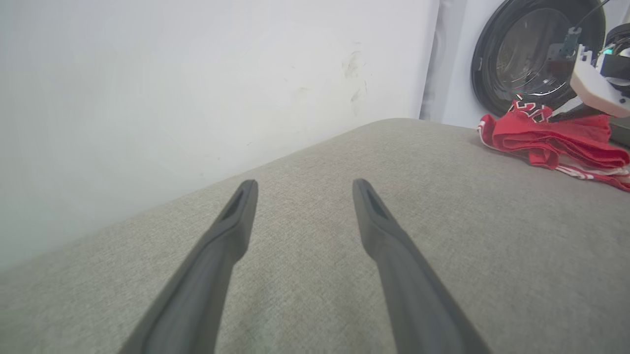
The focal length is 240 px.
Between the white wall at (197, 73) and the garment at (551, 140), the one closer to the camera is the garment.
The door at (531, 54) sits 876 mm from the camera.
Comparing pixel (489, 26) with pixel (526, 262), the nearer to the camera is pixel (526, 262).
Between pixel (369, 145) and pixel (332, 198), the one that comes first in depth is pixel (332, 198).
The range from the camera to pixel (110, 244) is 213 mm.
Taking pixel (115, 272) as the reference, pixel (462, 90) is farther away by 830 mm.
